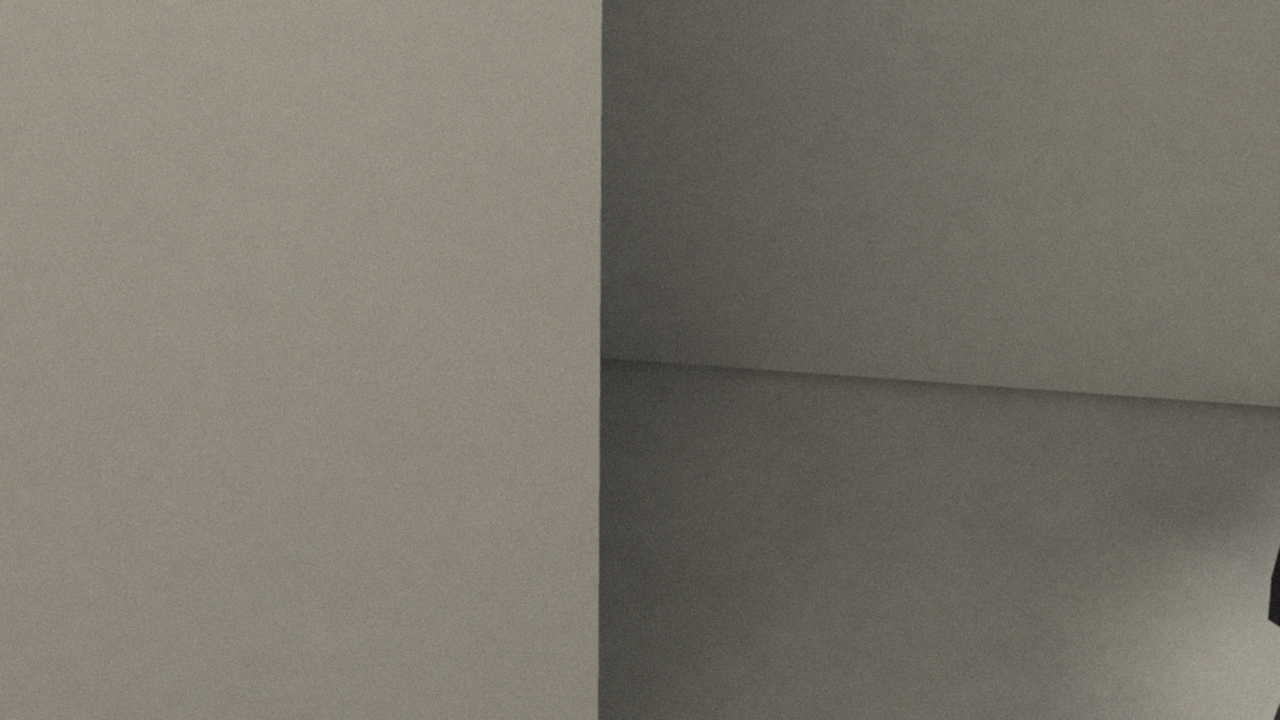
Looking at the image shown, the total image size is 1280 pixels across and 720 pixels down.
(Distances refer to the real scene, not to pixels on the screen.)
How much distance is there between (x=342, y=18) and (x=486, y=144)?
0.205 feet

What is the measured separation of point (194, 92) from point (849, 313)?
57.7cm

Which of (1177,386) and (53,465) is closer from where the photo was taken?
(53,465)

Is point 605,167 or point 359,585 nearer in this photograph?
point 359,585

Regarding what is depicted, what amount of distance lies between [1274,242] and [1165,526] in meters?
0.124

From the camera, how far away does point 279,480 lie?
124.3cm

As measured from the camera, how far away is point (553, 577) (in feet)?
4.209

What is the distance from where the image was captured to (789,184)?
1609 mm

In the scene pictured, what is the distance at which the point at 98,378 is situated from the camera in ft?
3.959

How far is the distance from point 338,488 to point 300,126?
15.4 centimetres

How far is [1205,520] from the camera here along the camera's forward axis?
64.43 inches

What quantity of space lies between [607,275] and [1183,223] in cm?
23.6

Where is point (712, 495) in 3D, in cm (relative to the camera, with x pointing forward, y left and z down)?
(164.3, -3.0, 5.5)

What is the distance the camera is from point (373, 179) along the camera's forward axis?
1152mm

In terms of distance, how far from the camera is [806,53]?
1.557 metres

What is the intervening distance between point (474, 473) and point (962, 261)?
43.3cm

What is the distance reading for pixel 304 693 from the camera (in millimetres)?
1320

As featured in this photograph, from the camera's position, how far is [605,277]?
5.434ft

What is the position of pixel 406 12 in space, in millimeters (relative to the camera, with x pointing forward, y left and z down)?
(1106, 64, -95)

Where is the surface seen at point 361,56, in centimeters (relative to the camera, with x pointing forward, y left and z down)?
(111.7, 7.7, -8.4)
